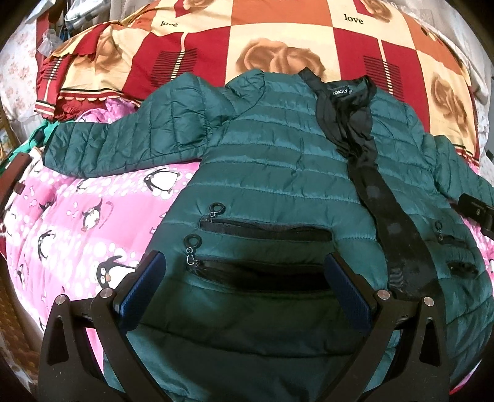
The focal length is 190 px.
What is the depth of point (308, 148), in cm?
25.1
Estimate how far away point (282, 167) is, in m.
0.217
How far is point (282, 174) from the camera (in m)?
0.206
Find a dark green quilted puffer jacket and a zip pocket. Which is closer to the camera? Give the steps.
Dark green quilted puffer jacket: at (216, 337), depth: about 8.9 cm
Zip pocket: at (249, 229), depth: about 15.3 cm
Comparison: 8.9 < 15.3
Closer: dark green quilted puffer jacket
